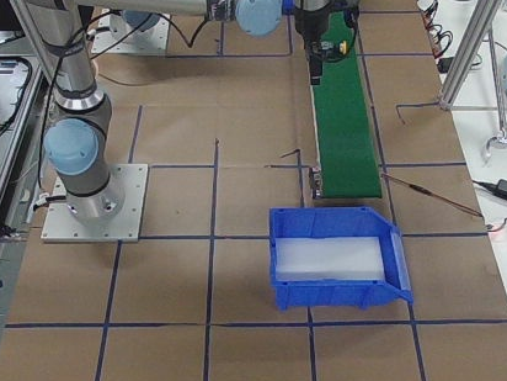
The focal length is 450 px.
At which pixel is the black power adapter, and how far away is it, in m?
(505, 190), 1.315 m
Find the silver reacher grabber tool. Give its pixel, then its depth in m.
(505, 138), 1.430 m
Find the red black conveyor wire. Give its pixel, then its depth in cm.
(420, 189), 125.1 cm
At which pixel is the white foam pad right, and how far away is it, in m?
(336, 257), 1.111 m
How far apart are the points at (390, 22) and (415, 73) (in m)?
0.276
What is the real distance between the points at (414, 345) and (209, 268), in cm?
51.6
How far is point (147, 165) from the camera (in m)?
1.291
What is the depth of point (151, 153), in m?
1.322
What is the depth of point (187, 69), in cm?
150.7
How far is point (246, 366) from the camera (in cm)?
101.3
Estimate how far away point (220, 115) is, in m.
1.400
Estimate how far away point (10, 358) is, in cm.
102.6
